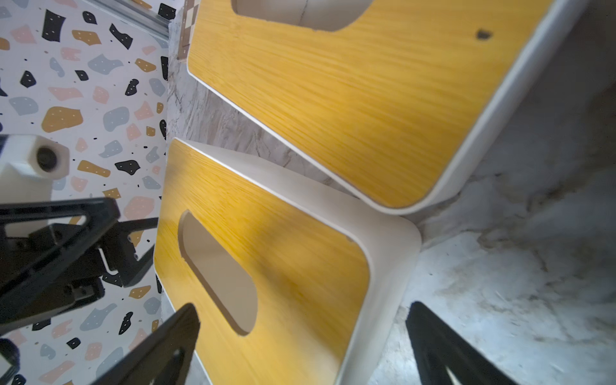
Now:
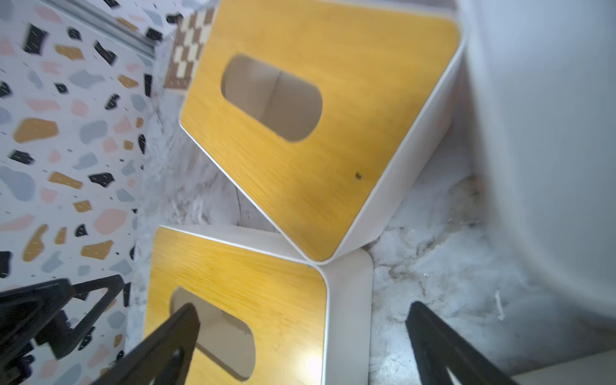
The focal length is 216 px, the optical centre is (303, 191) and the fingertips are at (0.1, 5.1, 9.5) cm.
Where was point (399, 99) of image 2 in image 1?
out of view
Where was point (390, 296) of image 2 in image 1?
[481, 274]
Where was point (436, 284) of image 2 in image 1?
[567, 253]
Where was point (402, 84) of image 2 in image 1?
out of view
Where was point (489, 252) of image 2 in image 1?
out of view
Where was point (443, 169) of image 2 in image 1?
[577, 75]
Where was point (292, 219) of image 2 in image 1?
[345, 148]
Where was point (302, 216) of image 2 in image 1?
[364, 140]
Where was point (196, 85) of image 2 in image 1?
[202, 13]
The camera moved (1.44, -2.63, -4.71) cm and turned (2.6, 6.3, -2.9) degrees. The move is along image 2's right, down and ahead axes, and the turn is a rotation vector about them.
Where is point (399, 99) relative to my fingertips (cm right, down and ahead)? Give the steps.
Match in image 1: out of view, so can't triangulate
Depth by eye ≈ 10.2 cm
Right of the camera ≈ 4.5 cm
Down from the camera ≈ -4.1 cm
Offset = (right, down, depth) − fingertips = (4.5, -4.1, 10.2) − (0.1, 5.1, 9.5) = (4.4, -9.2, 0.7) cm
Between the fingers? no
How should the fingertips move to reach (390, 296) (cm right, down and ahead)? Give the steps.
Match in image 1: (481, 274)
Lens distortion: small
With the camera's turn undone = (481, 274) rotated by (-2.6, -6.3, 2.9) degrees = (443, 286)
Shift in x = 443 − 390 = 53 px
Pixels from centre = 443 − 303 = 140 px
Depth = (focal length × move right − pixels from centre × move ahead) / shift = (216 × 1.44 − 140 × (-4.71)) / 53 = (311.04 − (-659.4)) / 53 = 970.44 / 53 = 18.3 cm
Right of the camera ≈ 7.4 cm
Down from the camera ≈ 8.4 cm
Offset = (right, down, depth) − fingertips = (7.4, 8.4, 18.3) − (0.1, 5.1, 9.5) = (7.3, 3.3, 8.8) cm
Between the fingers? no
